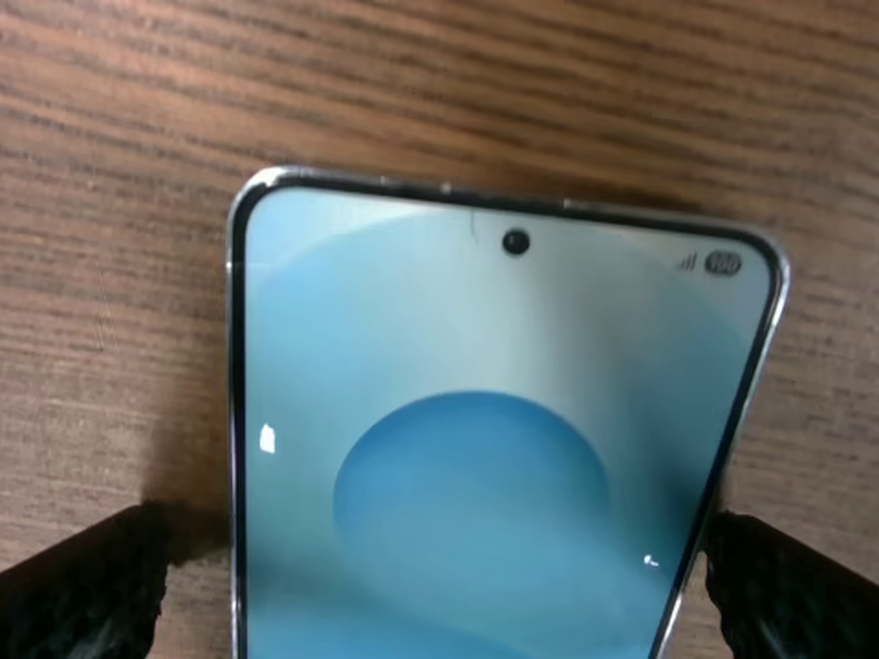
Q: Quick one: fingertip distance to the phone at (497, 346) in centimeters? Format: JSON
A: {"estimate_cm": 4}
